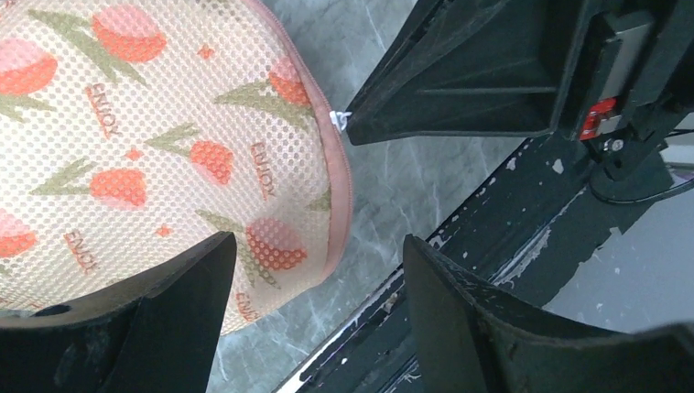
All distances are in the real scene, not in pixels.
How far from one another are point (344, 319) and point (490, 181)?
0.15m

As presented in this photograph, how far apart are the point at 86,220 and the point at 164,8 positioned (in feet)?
0.31

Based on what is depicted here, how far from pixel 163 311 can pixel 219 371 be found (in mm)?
206

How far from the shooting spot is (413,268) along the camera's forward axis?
12.8 centimetres

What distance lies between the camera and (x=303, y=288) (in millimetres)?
185

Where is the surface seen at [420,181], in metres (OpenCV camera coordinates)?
(0.052, -0.010, 0.282)

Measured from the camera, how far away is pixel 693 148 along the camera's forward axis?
1.121 ft

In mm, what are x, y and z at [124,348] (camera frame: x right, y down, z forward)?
(-40, 27, 69)

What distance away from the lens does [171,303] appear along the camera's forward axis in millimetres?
90

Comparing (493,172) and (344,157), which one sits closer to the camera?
(344,157)

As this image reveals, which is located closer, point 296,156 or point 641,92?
point 641,92

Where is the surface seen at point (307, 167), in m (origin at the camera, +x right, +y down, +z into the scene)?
(-0.016, -0.012, 0.161)

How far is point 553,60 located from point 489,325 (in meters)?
0.10

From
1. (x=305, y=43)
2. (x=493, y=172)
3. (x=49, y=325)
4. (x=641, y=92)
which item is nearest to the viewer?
(x=49, y=325)

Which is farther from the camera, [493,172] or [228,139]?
[493,172]

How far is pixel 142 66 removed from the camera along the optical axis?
0.512ft

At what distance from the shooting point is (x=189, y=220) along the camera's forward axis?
17.3 centimetres

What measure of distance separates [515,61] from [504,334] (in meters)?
0.11

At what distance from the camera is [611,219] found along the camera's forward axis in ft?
1.07

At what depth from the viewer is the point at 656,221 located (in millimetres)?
341

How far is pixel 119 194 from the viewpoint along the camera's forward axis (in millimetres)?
167

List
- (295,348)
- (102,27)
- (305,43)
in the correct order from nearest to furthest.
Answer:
(102,27) < (305,43) < (295,348)

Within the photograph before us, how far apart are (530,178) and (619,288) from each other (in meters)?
0.14
